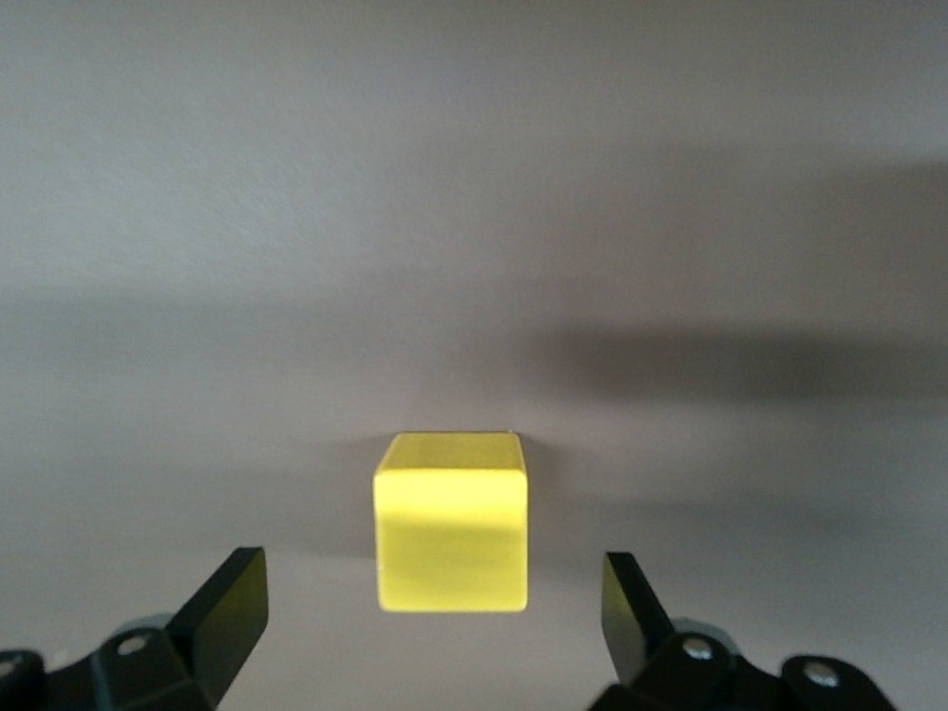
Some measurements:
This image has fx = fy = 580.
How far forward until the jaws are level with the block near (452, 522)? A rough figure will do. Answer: 2 centimetres
